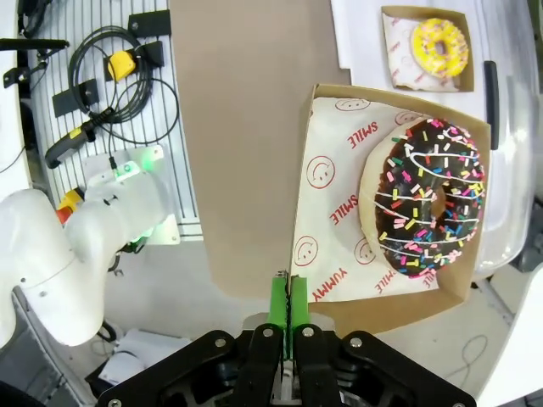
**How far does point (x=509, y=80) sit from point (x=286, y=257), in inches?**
20 in

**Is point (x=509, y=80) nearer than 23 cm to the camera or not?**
No

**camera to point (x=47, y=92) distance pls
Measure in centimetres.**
61 cm

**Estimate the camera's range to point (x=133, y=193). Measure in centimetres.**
58 cm

